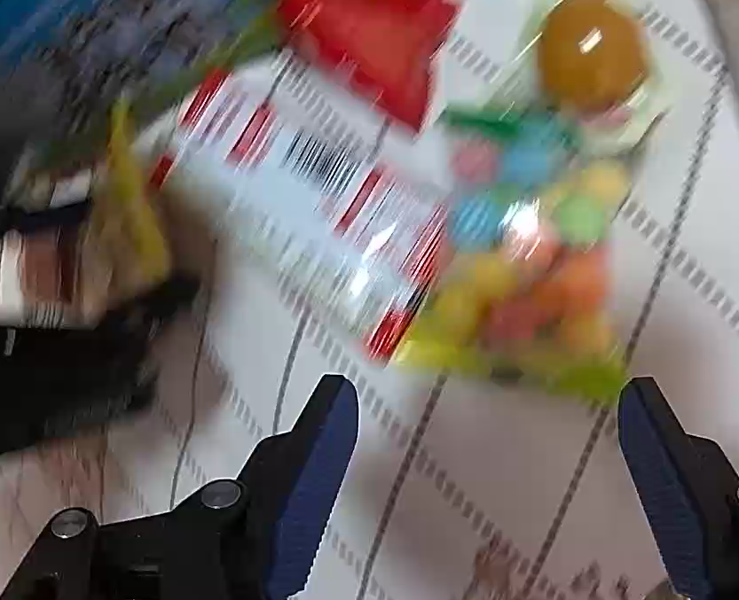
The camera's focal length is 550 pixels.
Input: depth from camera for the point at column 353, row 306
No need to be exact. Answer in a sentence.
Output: In camera coordinates, the point at column 353, row 306 has a depth of 7 in.
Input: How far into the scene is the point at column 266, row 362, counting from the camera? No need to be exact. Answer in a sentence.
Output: The distance between the lens and the point at column 266, row 362 is 8 in.
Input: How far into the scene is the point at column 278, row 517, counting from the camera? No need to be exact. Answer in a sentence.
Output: The camera is separated from the point at column 278, row 517 by 3 in.
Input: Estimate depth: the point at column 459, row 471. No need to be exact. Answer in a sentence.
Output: From the lens, the point at column 459, row 471 is about 7 in away.
